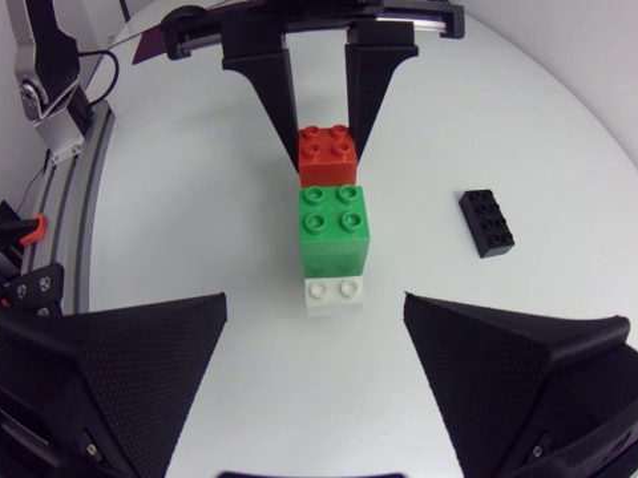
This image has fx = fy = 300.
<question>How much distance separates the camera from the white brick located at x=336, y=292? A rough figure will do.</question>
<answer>6in</answer>
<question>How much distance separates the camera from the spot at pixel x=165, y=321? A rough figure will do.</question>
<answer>3in</answer>
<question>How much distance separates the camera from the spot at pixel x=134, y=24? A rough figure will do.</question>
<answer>24in</answer>
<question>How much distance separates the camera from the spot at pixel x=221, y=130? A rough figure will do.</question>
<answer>13in</answer>
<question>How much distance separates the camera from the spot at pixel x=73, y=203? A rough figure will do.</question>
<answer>9in</answer>
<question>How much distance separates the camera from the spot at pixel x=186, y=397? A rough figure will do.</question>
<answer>3in</answer>
